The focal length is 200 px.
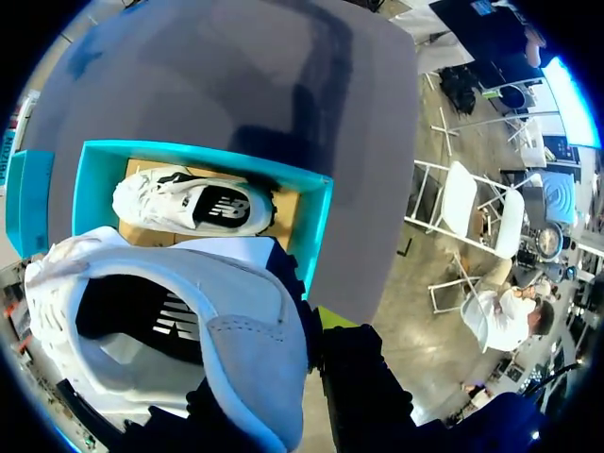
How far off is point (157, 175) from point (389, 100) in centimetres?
48.8

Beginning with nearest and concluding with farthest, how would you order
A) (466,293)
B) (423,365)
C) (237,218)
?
(237,218)
(466,293)
(423,365)

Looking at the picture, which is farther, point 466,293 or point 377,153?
point 466,293

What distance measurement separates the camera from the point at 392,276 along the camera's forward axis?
135.9 centimetres

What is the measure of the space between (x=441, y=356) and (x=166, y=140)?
3.238 m

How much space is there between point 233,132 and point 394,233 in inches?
15.06

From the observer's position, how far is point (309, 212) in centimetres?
26.5

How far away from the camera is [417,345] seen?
1609 millimetres

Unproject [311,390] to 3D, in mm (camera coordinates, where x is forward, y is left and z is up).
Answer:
(1397, -106, -1450)

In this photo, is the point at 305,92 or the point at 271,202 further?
the point at 305,92

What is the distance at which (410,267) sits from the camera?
1.385m

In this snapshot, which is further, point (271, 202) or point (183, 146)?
point (271, 202)

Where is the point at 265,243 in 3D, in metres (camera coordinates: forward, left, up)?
(0.127, 0.022, -0.008)

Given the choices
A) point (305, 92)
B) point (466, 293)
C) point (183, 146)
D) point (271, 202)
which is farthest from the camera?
point (466, 293)

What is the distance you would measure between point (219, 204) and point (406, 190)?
14.82 inches

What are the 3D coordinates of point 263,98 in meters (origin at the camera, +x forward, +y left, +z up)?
(0.308, 0.068, 0.247)

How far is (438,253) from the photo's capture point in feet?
4.712

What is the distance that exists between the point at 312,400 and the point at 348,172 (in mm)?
2080

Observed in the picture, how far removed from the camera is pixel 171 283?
2.61 inches

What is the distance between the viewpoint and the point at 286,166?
20.3cm

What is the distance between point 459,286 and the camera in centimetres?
158.6

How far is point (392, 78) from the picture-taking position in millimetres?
344

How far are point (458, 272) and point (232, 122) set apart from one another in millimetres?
2206
